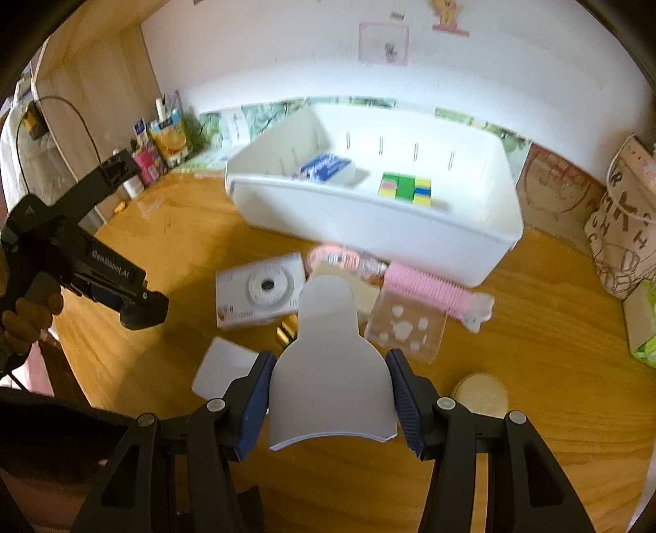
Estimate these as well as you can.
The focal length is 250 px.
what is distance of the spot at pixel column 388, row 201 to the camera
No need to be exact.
18 cm
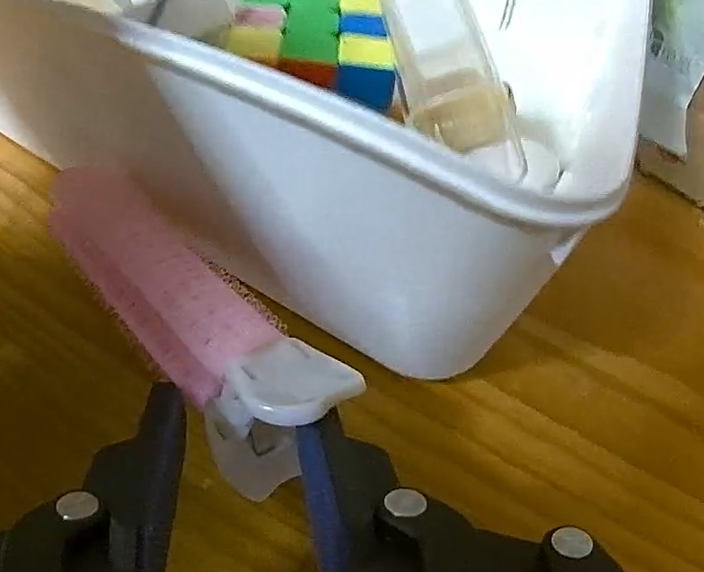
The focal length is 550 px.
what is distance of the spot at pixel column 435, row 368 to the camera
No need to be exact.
15 cm
